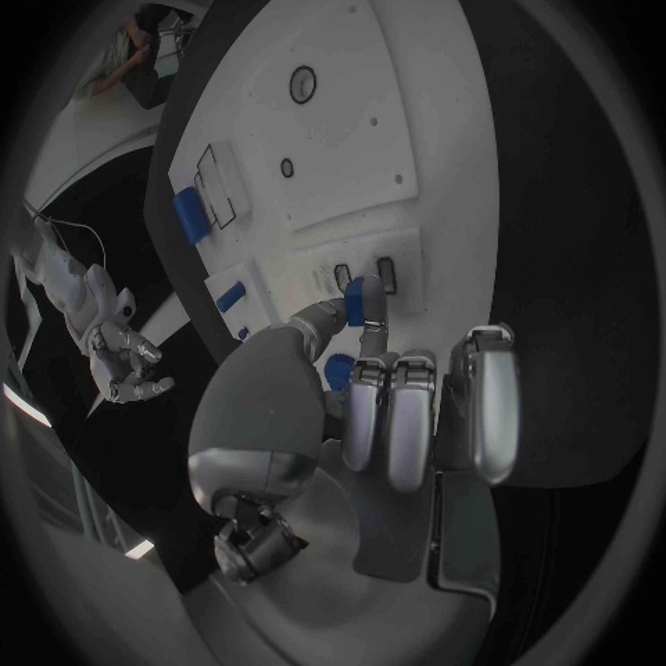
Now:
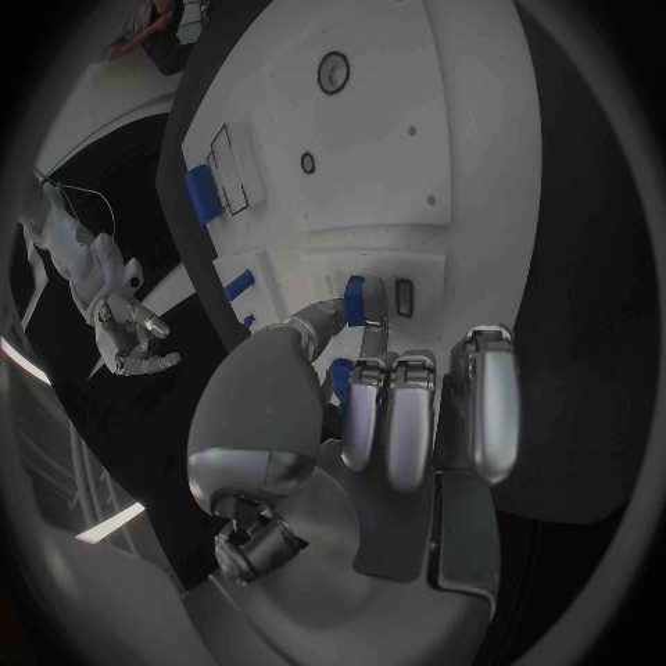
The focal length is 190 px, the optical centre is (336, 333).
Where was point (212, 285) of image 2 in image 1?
[205, 305]
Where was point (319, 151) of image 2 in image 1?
[296, 156]
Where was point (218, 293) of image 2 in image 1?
[211, 313]
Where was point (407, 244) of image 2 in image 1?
[383, 226]
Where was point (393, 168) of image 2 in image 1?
[362, 158]
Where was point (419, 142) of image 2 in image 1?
[381, 130]
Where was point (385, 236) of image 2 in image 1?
[362, 222]
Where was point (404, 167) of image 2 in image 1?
[371, 154]
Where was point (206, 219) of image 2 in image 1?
[195, 239]
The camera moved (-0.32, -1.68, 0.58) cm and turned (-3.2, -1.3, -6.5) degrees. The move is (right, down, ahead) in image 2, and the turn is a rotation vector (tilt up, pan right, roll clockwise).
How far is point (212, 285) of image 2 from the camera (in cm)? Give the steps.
Same point in image 1: (205, 305)
Lens distortion: too large to triangulate
Estimated depth ≈ 40.3 cm
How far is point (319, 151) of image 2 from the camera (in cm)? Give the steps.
Same point in image 1: (296, 156)
Lens distortion: too large to triangulate
Estimated depth ≈ 10.1 cm
